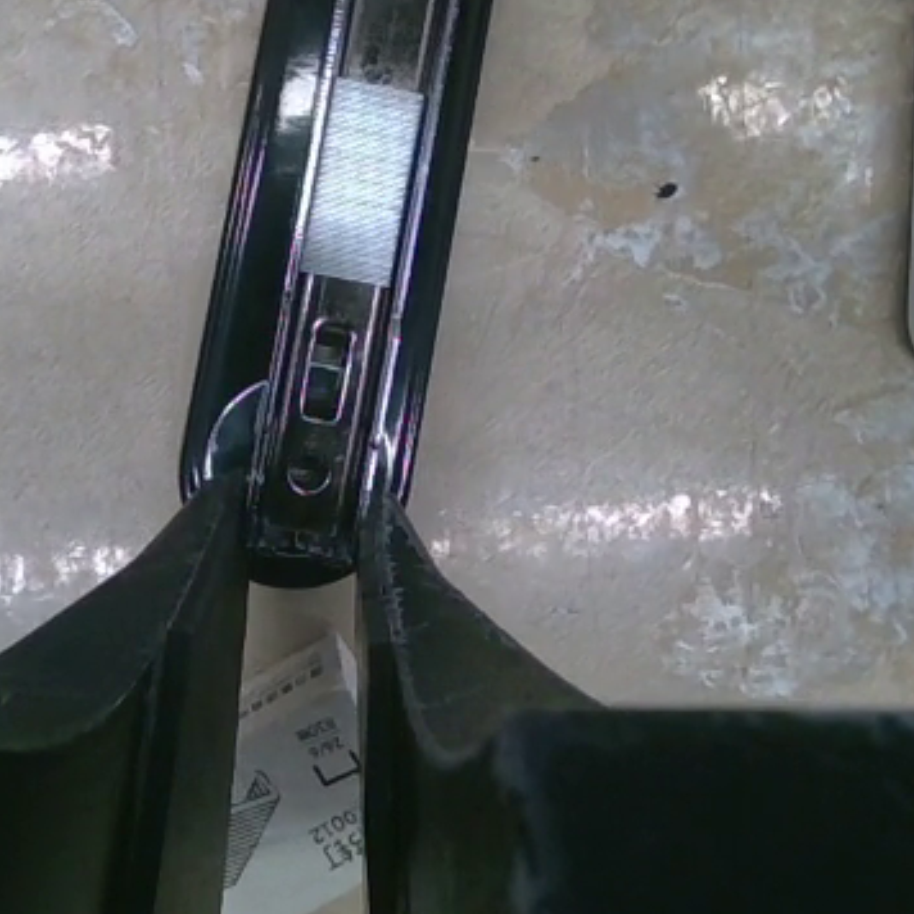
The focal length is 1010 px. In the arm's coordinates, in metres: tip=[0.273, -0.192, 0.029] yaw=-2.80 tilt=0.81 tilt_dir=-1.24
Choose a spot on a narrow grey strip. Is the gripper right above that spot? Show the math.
Narrow grey strip: at (368, 155)
Where the gripper would land: (302, 515)
Error right in the picture ≈ 0.009 m
Error up in the picture ≈ 0.053 m
Picture right, in the arm's axes = (cos(yaw), sin(yaw)) = (cos(-2.80), sin(-2.80)) = (-0.942, -0.335)
Picture up, in the arm's axes = (-sin(yaw), cos(yaw)) = (0.335, -0.942)
Move = error right · picture right + error up · picture up = 0.009 · (-0.942, -0.335) + 0.053 · (0.335, -0.942) = (0.009, -0.053) m
Target = tip + move = (0.273, -0.192) + (0.009, -0.053) = (0.282, -0.245) m
Length of the move = √(0.009² + (-0.053)²) = 0.054 m
Lined up (within 0.02 m)? 0.054 ≥ 0.02, so no
